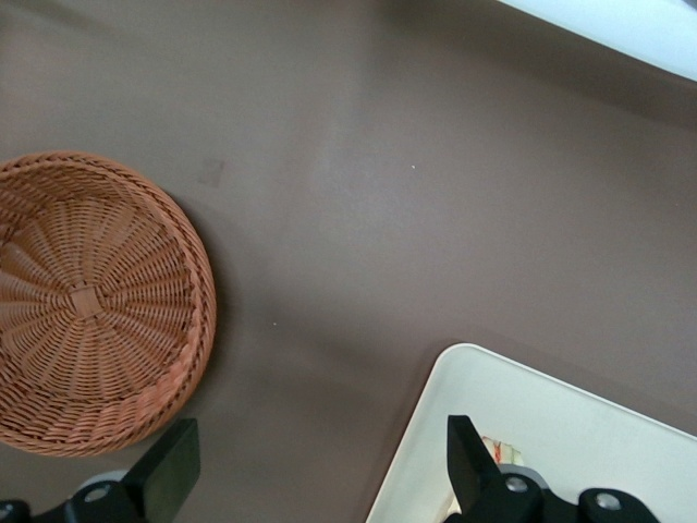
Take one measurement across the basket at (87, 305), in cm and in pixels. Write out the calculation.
True size ≈ 27.9 cm
Edges: (107, 159), (107, 450)
Size in the image = 450 − 159 = 291 px
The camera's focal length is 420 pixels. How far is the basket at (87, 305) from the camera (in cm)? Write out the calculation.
Distance = focal length × true size / size in the image = 420 × 27.9 / 291 = 40.3 cm
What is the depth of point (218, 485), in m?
0.463
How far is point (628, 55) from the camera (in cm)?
43.9
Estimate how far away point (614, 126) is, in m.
0.442
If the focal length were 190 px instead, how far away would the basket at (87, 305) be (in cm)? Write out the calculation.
Distance = focal length × true size / size in the image = 190 × 27.9 / 291 = 18.2 cm
